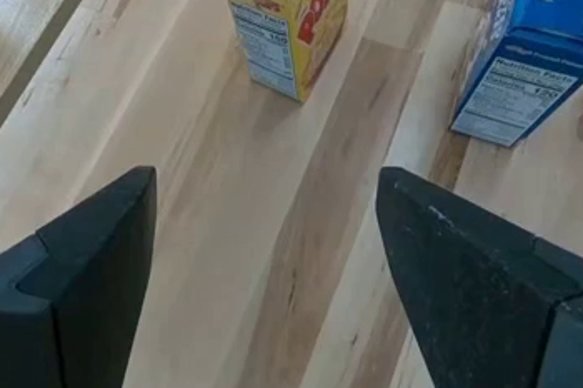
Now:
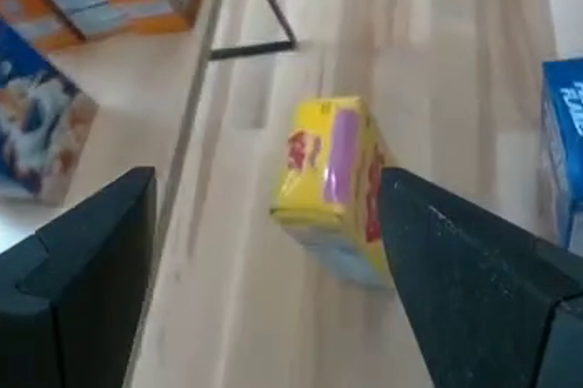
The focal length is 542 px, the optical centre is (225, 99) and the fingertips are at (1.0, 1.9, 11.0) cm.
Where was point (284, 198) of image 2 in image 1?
out of view
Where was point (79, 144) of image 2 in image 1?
out of view
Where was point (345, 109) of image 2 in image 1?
out of view
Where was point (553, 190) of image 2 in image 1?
[479, 47]
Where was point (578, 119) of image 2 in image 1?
out of view
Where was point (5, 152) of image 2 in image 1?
out of view
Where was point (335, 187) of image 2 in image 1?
out of view
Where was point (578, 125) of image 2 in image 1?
out of view
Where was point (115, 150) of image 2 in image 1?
out of view
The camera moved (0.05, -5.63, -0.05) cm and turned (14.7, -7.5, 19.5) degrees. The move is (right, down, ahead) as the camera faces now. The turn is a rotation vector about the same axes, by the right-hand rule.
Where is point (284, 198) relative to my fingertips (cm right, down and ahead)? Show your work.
In image 1: out of view, so can't triangulate
Estimated depth: about 28.1 cm
Right of the camera = (x - centre x) * depth / focal length = (284 - 225) * 28.1 / 542 = 3.1 cm
Down from the camera = (y - centre y) * depth / focal length = (198 - 99) * 28.1 / 542 = 5.1 cm
From the fingertips = (right, down, depth) - fingertips = (3.1, 5.1, 28.1) - (1.0, 1.9, 11.0) = (2.1, 3.2, 17.1) cm
Is that point where the fingertips would close? no
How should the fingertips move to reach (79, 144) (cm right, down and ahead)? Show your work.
In image 1: out of view, so can't triangulate
Estimated depth: about 32.8 cm
Right of the camera = (x - centre x) * depth / focal length = (79 - 225) * 32.8 / 542 = -8.8 cm
Down from the camera = (y - centre y) * depth / focal length = (144 - 99) * 32.8 / 542 = 2.7 cm
From the fingertips = (right, down, depth) - fingertips = (-8.8, 2.7, 32.8) - (1.0, 1.9, 11.0) = (-9.8, 0.8, 21.8) cm
Is that point where the fingertips would close? no
